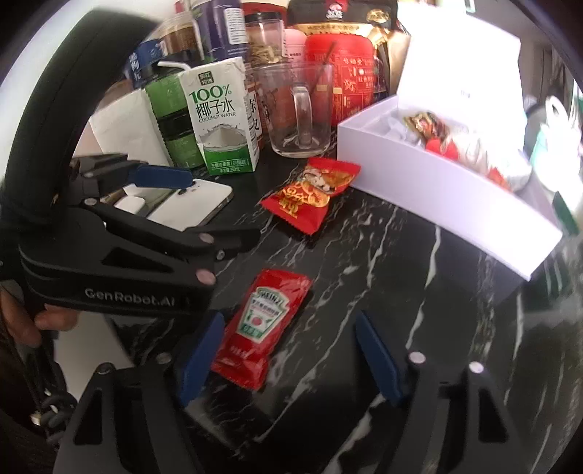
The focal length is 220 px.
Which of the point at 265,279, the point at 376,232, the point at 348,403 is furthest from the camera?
the point at 376,232

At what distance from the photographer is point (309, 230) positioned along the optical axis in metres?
0.161

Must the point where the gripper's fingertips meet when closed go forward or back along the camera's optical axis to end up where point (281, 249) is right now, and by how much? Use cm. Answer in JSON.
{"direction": "forward", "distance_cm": 3.4}

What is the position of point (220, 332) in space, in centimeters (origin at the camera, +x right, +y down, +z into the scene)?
(-3.2, 3.8, 9.8)

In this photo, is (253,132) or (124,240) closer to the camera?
(124,240)

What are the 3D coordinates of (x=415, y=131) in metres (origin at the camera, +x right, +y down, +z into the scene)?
(0.159, -0.152, 0.219)

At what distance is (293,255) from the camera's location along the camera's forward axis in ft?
0.522

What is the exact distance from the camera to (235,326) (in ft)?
0.399

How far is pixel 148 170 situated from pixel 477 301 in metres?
0.263

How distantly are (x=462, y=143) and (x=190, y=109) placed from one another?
0.290 m

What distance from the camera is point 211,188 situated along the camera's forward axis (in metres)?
0.210

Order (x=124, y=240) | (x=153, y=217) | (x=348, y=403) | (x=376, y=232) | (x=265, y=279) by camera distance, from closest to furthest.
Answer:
(x=124, y=240) → (x=348, y=403) → (x=265, y=279) → (x=376, y=232) → (x=153, y=217)

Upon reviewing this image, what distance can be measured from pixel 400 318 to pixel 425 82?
36.4 centimetres

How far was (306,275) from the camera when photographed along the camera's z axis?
5.79 inches

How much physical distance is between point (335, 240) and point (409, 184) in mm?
80

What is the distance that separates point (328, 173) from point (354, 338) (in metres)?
0.138

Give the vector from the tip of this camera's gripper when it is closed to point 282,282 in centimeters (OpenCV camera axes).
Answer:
(-0.5, -1.9, 0.7)

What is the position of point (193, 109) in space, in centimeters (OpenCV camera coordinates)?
(-9.5, -14.2, 17.5)

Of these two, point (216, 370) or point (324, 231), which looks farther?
point (324, 231)

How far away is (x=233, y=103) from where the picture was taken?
17.1cm

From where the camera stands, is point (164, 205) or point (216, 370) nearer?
point (216, 370)

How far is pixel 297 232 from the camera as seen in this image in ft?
0.563

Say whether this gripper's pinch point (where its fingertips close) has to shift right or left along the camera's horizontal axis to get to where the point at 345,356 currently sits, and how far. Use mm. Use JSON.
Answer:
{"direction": "right", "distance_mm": 30}

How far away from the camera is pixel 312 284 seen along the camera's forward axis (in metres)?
0.142

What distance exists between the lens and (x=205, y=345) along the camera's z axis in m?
0.081

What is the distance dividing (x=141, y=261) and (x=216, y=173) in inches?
7.61

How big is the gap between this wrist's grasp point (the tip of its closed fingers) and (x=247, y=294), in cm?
3.0
